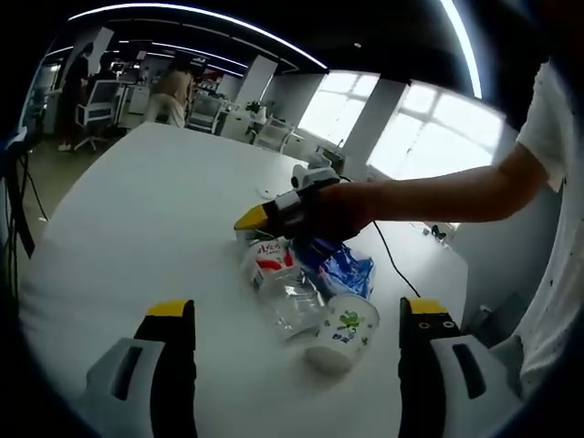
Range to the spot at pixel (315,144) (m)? approximately 3.74 m
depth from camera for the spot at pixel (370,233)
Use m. approximately 0.62 m
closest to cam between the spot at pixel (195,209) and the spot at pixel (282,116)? the spot at pixel (195,209)
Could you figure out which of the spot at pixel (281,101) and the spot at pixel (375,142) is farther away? the spot at pixel (281,101)
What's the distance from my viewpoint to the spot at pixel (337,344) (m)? approximately 0.15 m
